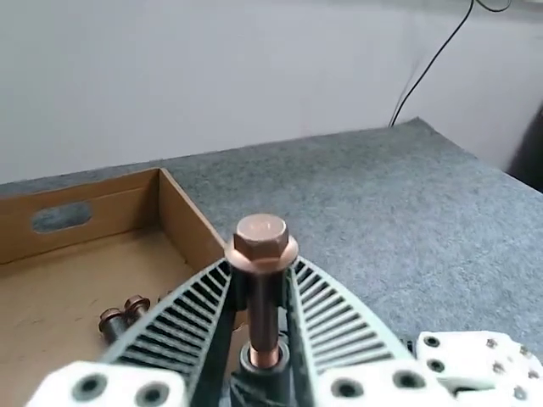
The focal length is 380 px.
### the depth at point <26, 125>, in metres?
0.389m

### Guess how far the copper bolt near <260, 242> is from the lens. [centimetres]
10.7cm

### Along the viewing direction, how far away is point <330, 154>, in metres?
0.563m

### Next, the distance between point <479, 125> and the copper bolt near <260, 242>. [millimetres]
898mm

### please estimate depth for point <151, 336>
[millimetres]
87mm

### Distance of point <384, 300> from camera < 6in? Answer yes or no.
no

